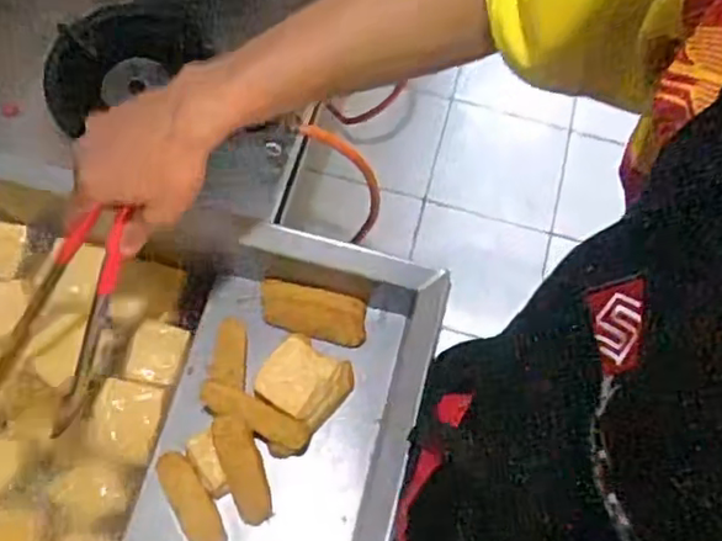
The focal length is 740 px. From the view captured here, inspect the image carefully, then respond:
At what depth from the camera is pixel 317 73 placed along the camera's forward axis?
0.499m

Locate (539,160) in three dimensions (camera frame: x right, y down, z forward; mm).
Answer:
(392, -241, 1687)

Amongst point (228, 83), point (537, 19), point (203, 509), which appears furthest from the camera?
point (203, 509)

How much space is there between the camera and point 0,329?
725 mm

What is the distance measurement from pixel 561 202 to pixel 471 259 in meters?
0.238

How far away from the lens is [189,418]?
67.9 cm

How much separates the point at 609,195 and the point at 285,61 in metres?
1.389

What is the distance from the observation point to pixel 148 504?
0.645 metres

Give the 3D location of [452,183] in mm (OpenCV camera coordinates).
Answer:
(204, -194, 1689)

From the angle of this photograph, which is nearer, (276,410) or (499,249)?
(276,410)

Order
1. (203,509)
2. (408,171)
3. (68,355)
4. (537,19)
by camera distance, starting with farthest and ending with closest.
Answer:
1. (408,171)
2. (68,355)
3. (203,509)
4. (537,19)

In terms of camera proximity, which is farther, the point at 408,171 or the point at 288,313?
the point at 408,171

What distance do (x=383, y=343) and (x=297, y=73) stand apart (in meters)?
0.326

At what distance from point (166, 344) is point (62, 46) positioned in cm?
45.9

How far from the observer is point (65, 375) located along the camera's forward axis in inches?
28.02

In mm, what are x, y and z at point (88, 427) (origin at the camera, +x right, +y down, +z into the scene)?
(-262, 150, 692)

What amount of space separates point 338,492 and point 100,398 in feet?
0.813

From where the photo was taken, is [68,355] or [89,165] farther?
[68,355]

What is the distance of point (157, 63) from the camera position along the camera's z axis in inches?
40.29

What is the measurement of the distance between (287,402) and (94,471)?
19.9 centimetres

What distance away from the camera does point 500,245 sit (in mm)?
1763

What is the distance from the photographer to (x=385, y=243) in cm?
172.1

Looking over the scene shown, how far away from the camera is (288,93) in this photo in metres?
0.501
